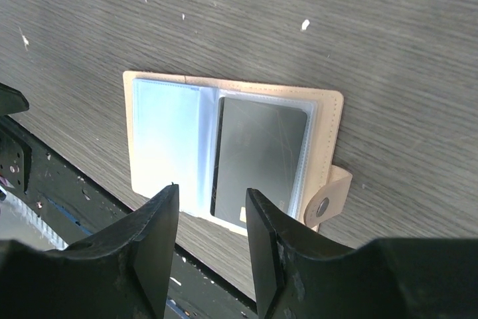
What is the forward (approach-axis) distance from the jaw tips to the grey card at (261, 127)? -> 4.3 cm
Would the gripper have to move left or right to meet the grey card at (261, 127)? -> right
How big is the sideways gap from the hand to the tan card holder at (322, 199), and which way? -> 5.2 cm to the right
